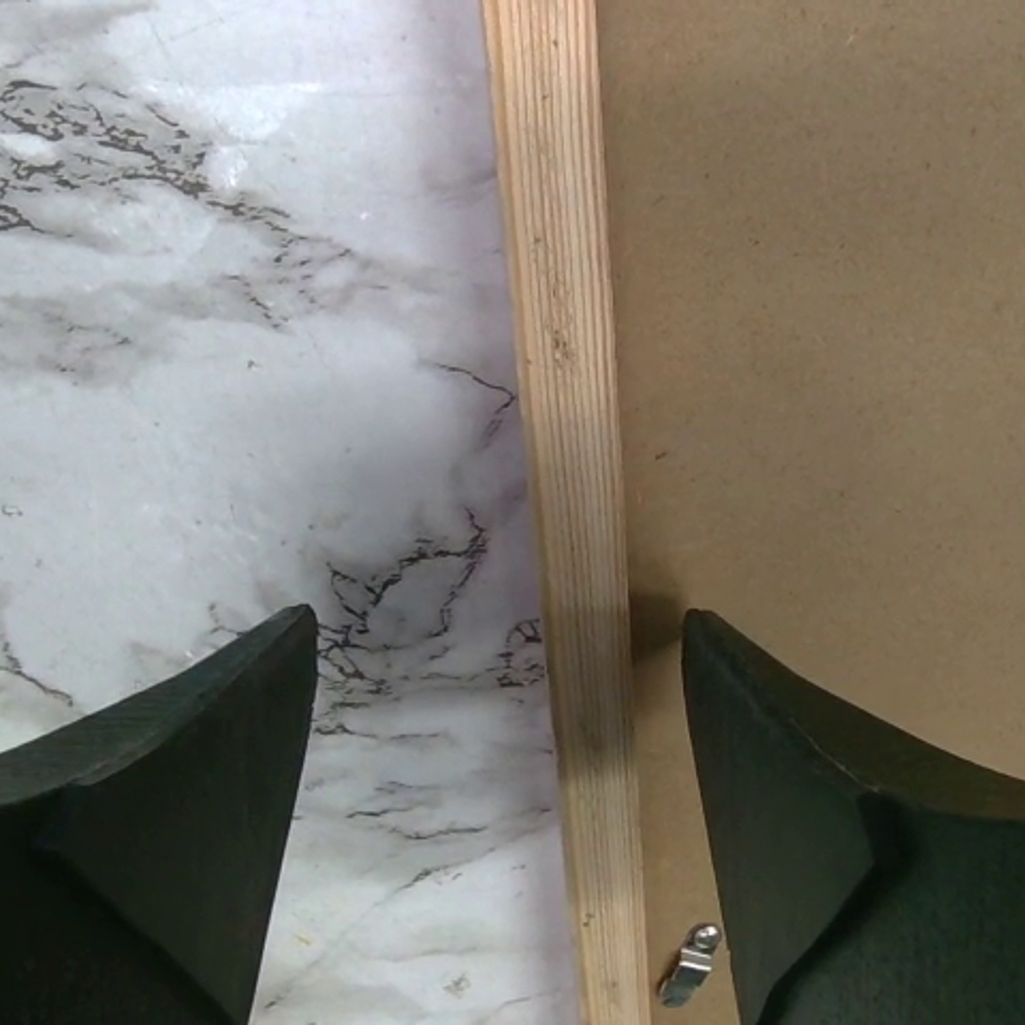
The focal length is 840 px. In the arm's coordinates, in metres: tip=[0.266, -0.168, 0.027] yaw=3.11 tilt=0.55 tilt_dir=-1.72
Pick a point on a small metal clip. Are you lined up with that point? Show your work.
Small metal clip: pixel (692, 966)
Going straight down, the gripper lands at: (496, 595)
Offset right in the image ≈ 0.042 m
Offset up in the image ≈ -0.088 m
Image right, in the arm's axes = (cos(yaw), sin(yaw)) = (cos(3.11), sin(3.11)) = (-1.000, 0.032)
Image up, in the arm's axes = (-sin(yaw), cos(yaw)) = (-0.032, -1.000)
Move = offset right × image right + offset up × image up = 0.042 × (-1.000, 0.032) + (-0.088) × (-0.032, -1.000) = (-0.039, 0.089) m
Target = tip + move = (0.266, -0.168) + (-0.039, 0.089) = (0.227, -0.079) m
Length of the move = √((-0.039)² + 0.089²) = 0.097 m
Lined up (within 0.02 m)? 0.097 ≥ 0.02, so no
